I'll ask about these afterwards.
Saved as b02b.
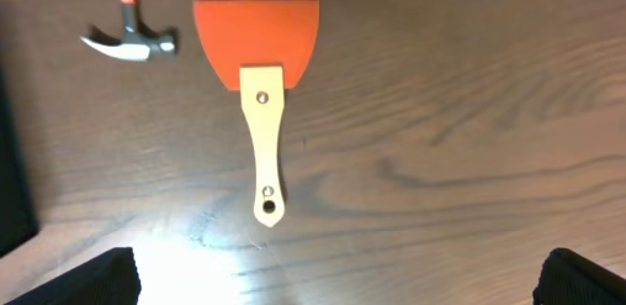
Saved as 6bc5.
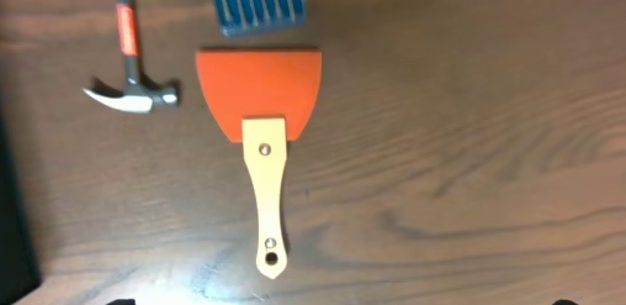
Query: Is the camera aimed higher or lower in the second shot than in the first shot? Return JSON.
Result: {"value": "higher"}
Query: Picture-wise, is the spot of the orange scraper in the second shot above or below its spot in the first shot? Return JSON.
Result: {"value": "below"}
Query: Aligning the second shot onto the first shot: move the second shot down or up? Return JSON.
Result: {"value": "up"}
